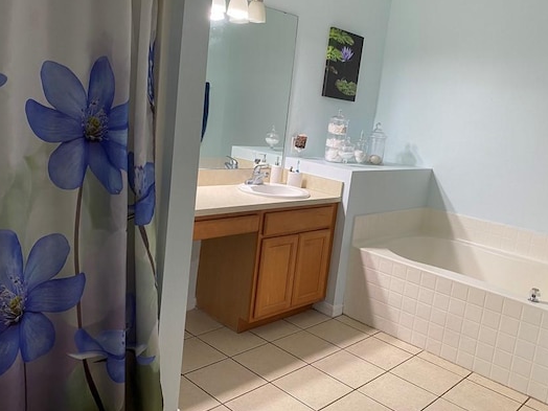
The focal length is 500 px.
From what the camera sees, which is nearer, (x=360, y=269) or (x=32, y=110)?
(x=32, y=110)

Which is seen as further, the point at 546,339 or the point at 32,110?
the point at 546,339

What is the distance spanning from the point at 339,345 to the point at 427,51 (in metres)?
2.28

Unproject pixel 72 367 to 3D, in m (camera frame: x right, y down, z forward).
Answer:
(-0.63, 0.51, 1.59)

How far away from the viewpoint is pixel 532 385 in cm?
253

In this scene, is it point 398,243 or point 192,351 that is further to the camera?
point 398,243

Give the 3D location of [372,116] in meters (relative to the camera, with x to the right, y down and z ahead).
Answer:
(0.80, -0.72, 4.05)

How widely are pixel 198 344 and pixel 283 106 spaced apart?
64.1 inches

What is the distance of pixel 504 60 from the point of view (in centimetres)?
338

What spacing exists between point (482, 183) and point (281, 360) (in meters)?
1.95

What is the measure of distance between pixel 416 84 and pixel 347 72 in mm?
568

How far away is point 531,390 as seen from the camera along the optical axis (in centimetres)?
253

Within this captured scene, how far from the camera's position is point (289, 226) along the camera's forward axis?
2.89 m

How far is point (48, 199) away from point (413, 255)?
2738 millimetres

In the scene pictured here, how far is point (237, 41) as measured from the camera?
295cm

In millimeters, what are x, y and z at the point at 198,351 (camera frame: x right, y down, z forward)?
(-401, 775, 2675)

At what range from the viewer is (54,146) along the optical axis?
1418 mm

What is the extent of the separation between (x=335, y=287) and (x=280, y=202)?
80 centimetres

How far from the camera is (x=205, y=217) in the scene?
2.43 meters

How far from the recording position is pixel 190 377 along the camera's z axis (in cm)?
243

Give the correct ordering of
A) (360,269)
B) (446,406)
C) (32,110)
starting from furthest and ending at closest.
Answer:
(360,269) → (446,406) → (32,110)

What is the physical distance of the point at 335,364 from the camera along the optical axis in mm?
2682

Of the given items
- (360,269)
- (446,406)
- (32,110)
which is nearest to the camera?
(32,110)
